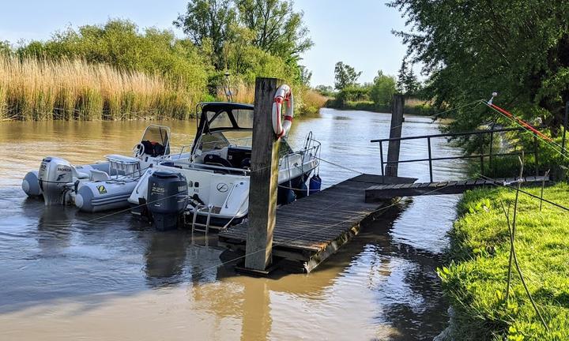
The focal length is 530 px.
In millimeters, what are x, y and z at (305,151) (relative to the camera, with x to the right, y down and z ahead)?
(486, -431, 12359)

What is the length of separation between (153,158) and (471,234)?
656 cm

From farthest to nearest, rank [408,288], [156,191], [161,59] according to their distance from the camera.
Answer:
1. [161,59]
2. [156,191]
3. [408,288]

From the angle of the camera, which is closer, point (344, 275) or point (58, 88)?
point (344, 275)

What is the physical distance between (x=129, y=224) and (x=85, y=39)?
2717cm

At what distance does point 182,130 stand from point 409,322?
2175 centimetres

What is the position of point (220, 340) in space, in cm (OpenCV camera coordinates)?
(-60, 162, 505)

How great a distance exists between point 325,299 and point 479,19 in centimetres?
849

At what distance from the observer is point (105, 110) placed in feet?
85.6

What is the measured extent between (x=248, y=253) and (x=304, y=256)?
716 mm

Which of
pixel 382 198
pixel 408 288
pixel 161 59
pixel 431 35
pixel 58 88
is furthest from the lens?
pixel 161 59

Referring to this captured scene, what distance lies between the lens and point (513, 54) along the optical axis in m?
11.8

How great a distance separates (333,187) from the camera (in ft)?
37.1

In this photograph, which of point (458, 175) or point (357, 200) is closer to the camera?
point (357, 200)

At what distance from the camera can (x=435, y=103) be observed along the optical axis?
1523 cm

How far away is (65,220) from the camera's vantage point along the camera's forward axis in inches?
355

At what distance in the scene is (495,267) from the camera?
200 inches

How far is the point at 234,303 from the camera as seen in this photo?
5.93m

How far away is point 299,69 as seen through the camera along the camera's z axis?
5650cm

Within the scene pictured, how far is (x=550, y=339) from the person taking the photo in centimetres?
347

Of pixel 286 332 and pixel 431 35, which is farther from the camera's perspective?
pixel 431 35

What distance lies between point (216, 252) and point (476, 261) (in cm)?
381

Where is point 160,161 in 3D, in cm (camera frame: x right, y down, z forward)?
(-239, -17, 1023)
